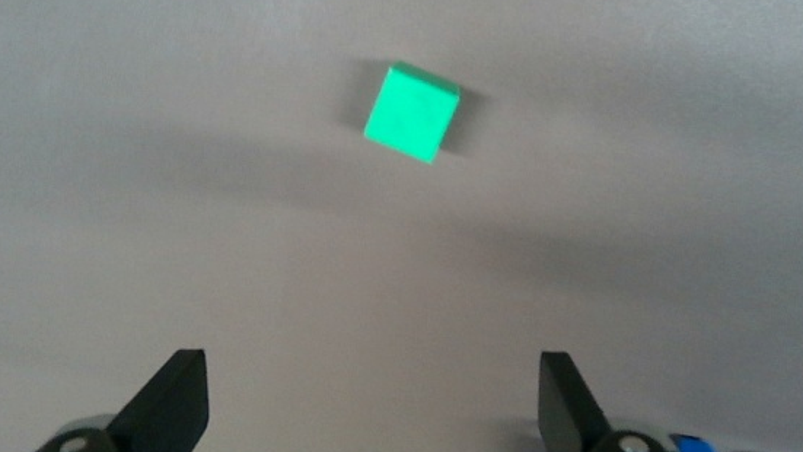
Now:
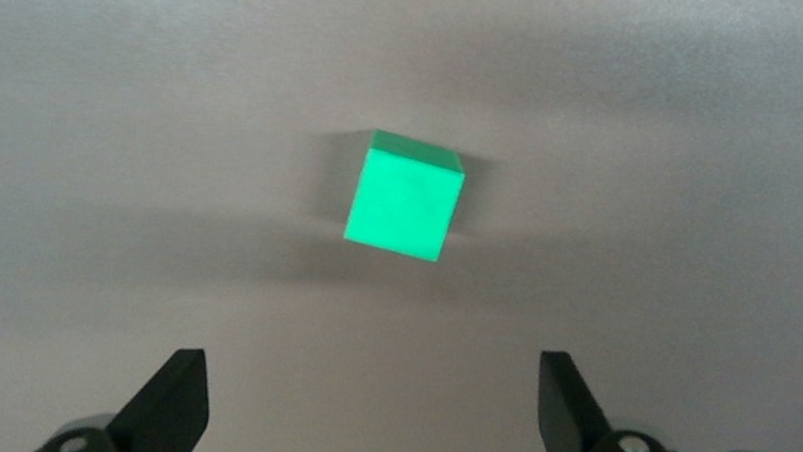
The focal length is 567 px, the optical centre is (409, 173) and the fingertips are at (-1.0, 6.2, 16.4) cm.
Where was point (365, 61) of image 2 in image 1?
[396, 4]
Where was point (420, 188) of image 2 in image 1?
[424, 103]
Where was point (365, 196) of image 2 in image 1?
[381, 104]
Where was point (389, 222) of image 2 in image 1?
[398, 127]
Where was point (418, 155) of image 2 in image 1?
[427, 79]
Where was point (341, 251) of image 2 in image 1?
[357, 158]
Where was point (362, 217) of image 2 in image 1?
[377, 121]
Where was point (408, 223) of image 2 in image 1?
[412, 130]
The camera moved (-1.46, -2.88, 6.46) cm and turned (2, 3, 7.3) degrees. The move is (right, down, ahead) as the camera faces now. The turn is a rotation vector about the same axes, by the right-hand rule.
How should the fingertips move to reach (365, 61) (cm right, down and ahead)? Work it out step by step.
In image 1: (396, 4)
Lens distortion: small
With the camera's turn undone = (396, 4) rotated by (-2, -3, -7.3) degrees = (347, 30)
Disparity in y = 30 - 61 = -31 px
Pixels from centre = 30 - 173 = -143 px
Depth = (focal length * move down - pixels from centre * move ahead) / disparity = (567 * (-2.88) - (-143) * 6.46) / (-31) = (-1632.96 - (-923.78)) / (-31) = -709.18 / (-31) = 22.9 cm
Right of the camera = (x - centre x) * depth / focal length = (365 - 409) * 22.9 / 567 = -1.8 cm
Down from the camera = (y - centre y) * depth / focal length = (61 - 173) * 22.9 / 567 = -4.5 cm
Offset = (right, down, depth) - fingertips = (-1.8, -4.5, 22.9) - (-1.0, 6.2, 16.4) = (-0.8, -10.7, 6.5) cm
Between the fingers? no
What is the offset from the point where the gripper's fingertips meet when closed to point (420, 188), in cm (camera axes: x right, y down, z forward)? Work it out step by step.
In image 1: (424, 103)
Lens distortion: small
With the camera's turn undone = (424, 103) rotated by (-2, -3, -7.3) degrees = (387, 123)
Disparity in y = 123 - 188 = -65 px
Pixels from centre = 123 - 173 = -50 px
Depth = (focal length * move down - pixels from centre * move ahead) / disparity = (567 * (-2.88) - (-50) * 6.46) / (-65) = (-1632.96 - (-323)) / (-65) = -1309.96 / (-65) = 20.2 cm
Right of the camera = (x - centre x) * depth / focal length = (420 - 409) * 20.2 / 567 = 0.4 cm
Down from the camera = (y - centre y) * depth / focal length = (188 - 173) * 20.2 / 567 = 0.5 cm
Offset = (right, down, depth) - fingertips = (0.4, 0.5, 20.2) - (-1.0, 6.2, 16.4) = (1.4, -5.7, 3.8) cm
Between the fingers? no
